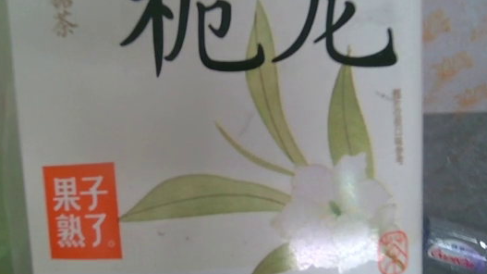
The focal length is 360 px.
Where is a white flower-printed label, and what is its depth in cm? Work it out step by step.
Location: (218, 85)
Edges: (22, 155), (420, 152)
Size in the image = √((420 - 22)² + (155 - 152)²) = 398 px
Physical size ≈ 5.8 cm
Depth = focal length · physical size / size in the image = 360 · 5.8 / 398 = 5.2 cm
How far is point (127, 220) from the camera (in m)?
0.05
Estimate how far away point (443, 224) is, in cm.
42.9
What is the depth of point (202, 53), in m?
0.05
